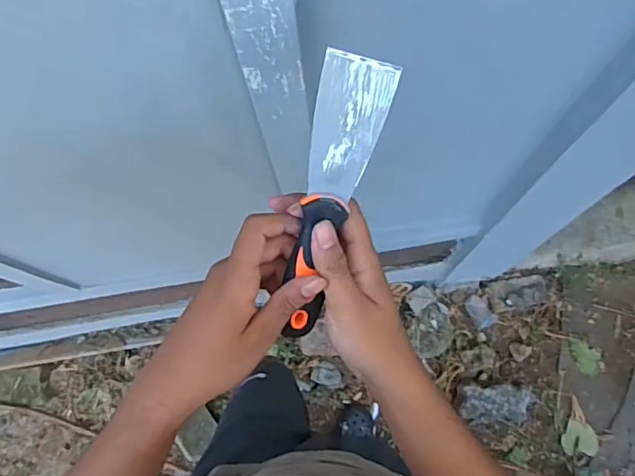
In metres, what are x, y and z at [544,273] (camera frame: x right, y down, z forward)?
(0.694, 0.108, 1.581)

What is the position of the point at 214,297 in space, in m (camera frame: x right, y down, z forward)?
(-0.070, 0.041, 0.369)

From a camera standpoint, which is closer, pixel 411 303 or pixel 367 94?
pixel 367 94

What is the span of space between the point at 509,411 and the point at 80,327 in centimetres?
123.2

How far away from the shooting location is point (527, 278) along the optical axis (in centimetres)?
156.6

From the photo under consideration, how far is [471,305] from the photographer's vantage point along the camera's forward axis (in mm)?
1559

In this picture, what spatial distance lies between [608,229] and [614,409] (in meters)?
0.549

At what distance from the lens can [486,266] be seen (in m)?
1.545

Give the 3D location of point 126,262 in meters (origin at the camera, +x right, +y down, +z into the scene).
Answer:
(-0.321, 0.042, 0.925)

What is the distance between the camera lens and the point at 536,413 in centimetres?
154.4

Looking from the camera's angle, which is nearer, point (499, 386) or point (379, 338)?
point (379, 338)

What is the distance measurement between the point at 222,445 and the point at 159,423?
1.323 feet

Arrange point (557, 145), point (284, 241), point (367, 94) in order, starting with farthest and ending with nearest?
1. point (557, 145)
2. point (284, 241)
3. point (367, 94)

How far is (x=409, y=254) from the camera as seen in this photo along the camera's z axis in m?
1.325

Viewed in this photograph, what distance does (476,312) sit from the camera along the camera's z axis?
61.27 inches

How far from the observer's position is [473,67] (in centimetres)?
65.4

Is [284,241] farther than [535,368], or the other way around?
[535,368]

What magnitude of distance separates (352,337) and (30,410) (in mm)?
1502

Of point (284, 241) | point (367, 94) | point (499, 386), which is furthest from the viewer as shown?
point (499, 386)

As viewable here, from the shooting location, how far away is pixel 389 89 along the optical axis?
0.348 m

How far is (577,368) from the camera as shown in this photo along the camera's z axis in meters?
1.551

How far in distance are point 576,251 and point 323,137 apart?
57.47 inches

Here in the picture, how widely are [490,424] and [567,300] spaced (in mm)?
450
